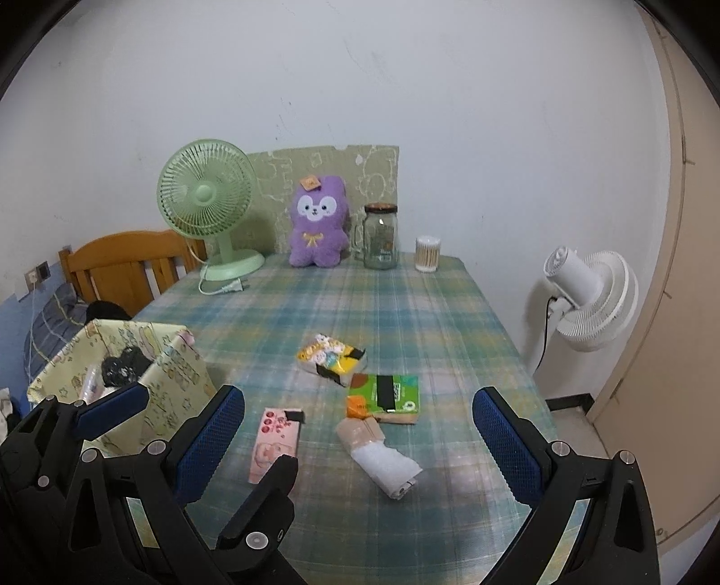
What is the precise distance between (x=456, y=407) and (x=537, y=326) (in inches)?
28.13

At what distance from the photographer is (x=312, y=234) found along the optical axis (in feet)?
1.96

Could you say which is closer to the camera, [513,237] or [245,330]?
[245,330]

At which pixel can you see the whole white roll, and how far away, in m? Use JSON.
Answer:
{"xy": [380, 455], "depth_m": 0.217}

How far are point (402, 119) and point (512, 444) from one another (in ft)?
2.25

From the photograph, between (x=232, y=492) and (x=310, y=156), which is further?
(x=310, y=156)

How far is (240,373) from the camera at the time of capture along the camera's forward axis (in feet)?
1.08

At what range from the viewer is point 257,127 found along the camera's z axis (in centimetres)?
56.1

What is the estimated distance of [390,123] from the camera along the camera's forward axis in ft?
1.80

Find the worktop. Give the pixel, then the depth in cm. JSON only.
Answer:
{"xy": [360, 302], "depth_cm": 48.9}

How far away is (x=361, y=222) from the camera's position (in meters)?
0.68

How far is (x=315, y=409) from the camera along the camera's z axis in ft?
0.93

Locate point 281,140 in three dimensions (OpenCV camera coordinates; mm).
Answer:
(-190, -423, 582)

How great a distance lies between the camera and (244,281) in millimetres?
577

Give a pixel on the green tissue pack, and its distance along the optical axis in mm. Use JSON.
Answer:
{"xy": [385, 398], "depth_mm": 266}

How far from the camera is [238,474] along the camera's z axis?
0.21 meters

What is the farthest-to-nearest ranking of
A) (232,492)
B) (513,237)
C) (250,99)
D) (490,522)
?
(513,237) → (250,99) → (232,492) → (490,522)

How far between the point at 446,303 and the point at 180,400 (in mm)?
434

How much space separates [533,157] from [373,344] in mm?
653

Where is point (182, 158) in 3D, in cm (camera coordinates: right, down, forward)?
(-34.8, -30.2, 41.1)
